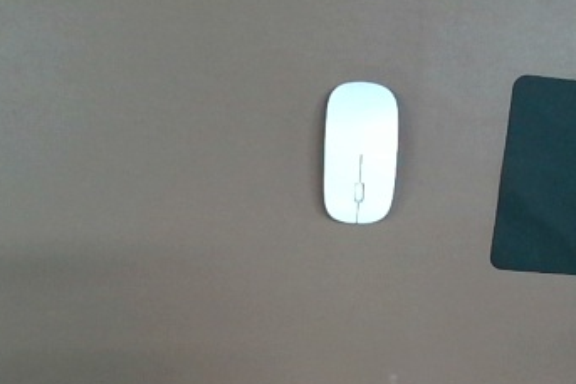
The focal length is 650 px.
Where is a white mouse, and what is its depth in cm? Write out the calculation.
Position in the image: (361, 109)
Endpoints: (361, 83), (361, 223)
Apparent span = 223 - 83 = 140 px
Real span ≈ 11.3 cm
Distance from the camera = focal length * real span / apparent span = 650 * 11.3 / 140 = 52.5 cm
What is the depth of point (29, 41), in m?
0.497
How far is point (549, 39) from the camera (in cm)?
52.4
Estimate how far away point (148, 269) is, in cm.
54.3
